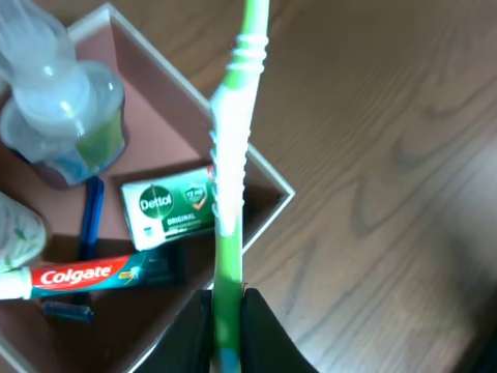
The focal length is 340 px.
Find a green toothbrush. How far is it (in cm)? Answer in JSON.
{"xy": [234, 96], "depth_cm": 7.9}
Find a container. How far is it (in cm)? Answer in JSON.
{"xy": [44, 345], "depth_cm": 22.4}
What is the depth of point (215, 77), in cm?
34.5
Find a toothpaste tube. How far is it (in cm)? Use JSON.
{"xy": [151, 267], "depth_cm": 27.3}
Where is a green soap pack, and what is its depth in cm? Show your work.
Position in the image: (168, 202)
Endpoints: (165, 177), (178, 238)
Size in the image = sqrt((178 - 165)^2 + (238 - 177)^2) = 62 px
Actual size ≈ 5.1 cm
Distance from the camera = focal length * actual size / size in the image = 340 * 5.1 / 62 = 28.0 cm
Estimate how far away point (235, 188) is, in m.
0.085
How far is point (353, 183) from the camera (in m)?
0.349
